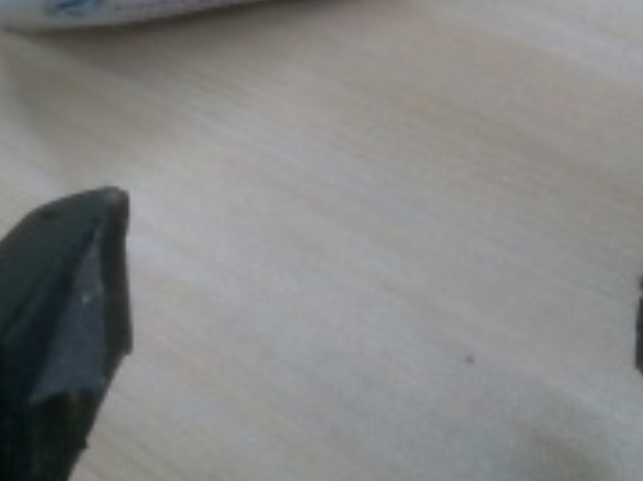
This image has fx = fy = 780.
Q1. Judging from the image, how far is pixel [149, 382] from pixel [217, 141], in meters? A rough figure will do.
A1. 0.05

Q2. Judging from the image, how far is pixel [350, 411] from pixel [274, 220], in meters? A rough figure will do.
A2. 0.04

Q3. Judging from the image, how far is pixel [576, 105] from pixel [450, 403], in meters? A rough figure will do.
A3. 0.07

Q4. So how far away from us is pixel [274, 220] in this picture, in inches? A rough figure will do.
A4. 6

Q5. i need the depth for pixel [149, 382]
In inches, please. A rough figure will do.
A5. 5

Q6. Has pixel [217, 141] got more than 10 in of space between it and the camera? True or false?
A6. false

